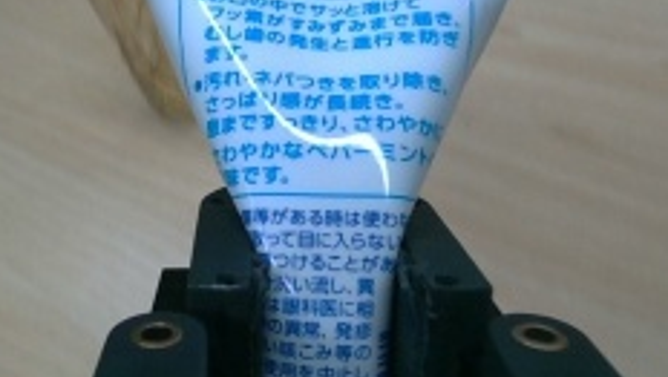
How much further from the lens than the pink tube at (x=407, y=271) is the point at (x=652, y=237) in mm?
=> This photo doesn't show any pink tube.
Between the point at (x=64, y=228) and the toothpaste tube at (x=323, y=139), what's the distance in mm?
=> The segment joining the point at (x=64, y=228) and the toothpaste tube at (x=323, y=139) has a length of 235 mm.
